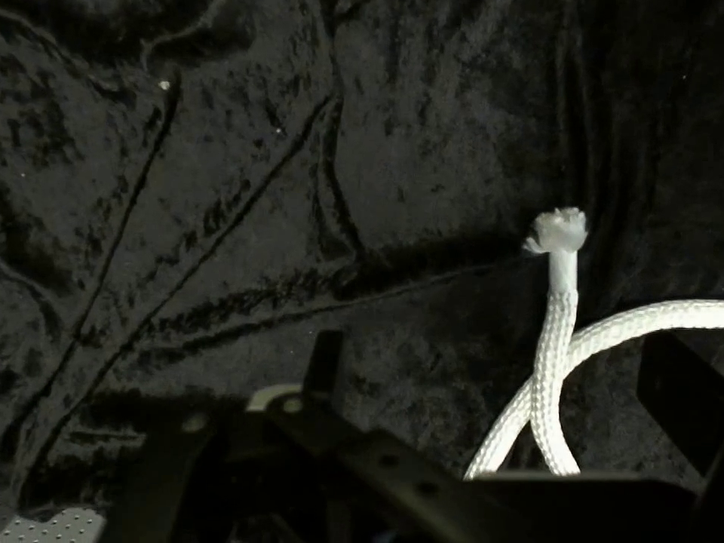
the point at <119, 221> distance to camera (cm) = 29.3
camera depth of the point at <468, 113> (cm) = 26.0
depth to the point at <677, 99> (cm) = 24.7
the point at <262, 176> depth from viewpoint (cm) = 27.5
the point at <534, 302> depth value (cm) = 27.7
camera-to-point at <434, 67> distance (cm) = 25.8
